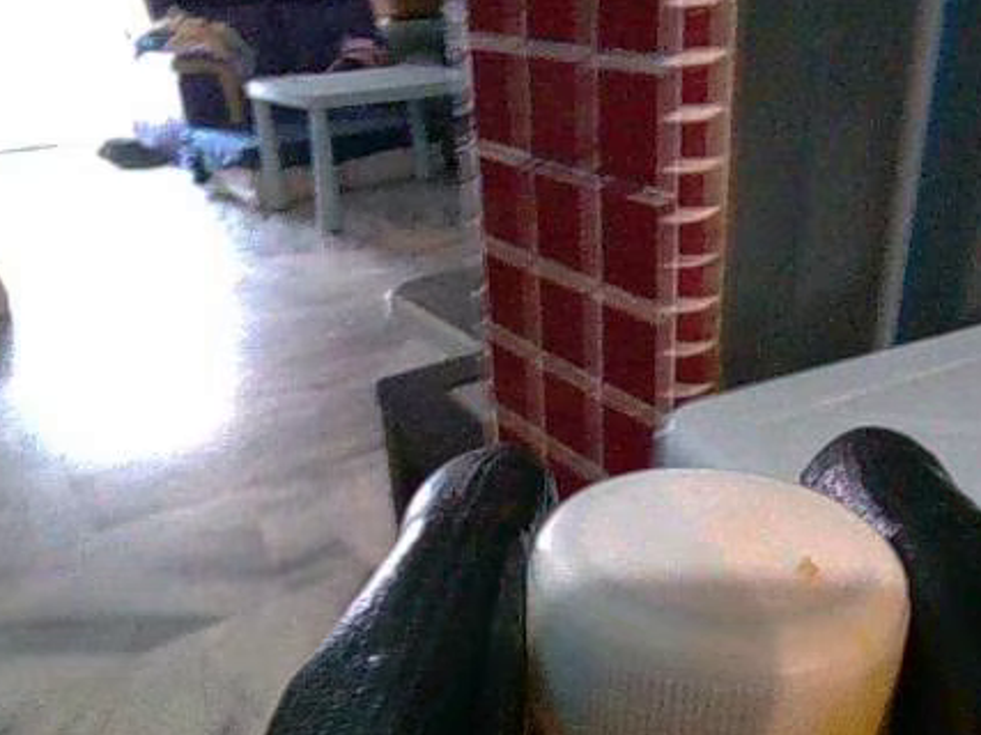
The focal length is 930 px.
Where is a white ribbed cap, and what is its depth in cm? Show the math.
Position in the image: (717, 616)
Edge pixels: (531, 667), (897, 667)
Size in the image = 897 - 531 = 366 px
Real size ≈ 2.6 cm
Distance from the camera = focal length * real size / size in the image = 930 * 2.6 / 366 = 6.6 cm
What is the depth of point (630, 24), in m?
0.407
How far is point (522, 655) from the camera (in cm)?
7.0
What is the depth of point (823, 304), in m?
0.488
